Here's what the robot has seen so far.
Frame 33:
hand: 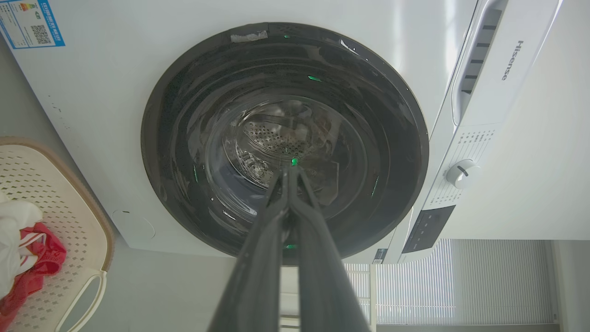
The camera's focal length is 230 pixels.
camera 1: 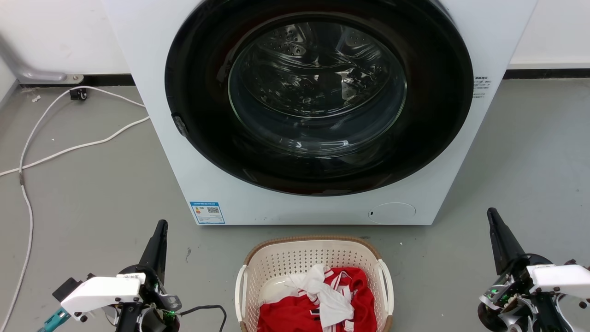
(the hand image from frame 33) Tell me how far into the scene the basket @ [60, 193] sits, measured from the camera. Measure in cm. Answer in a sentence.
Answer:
The basket @ [60, 193] sits 36.5 centimeters from the camera.
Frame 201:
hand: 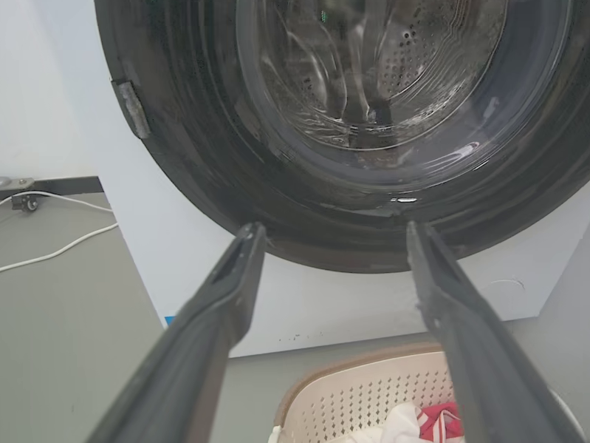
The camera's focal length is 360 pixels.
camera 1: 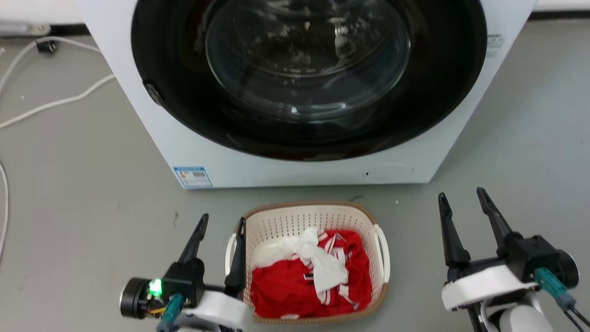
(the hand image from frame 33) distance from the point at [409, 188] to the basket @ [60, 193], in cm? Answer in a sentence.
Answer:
Going straight from the point at [409, 188] to the basket @ [60, 193] covers 60.8 centimeters.
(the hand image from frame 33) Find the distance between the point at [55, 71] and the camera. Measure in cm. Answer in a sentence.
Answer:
Looking through the camera, the point at [55, 71] is about 36.9 centimeters away.
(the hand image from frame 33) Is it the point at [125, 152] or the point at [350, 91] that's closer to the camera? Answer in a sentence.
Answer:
Between the point at [125, 152] and the point at [350, 91], the lens is nearest to the point at [350, 91].
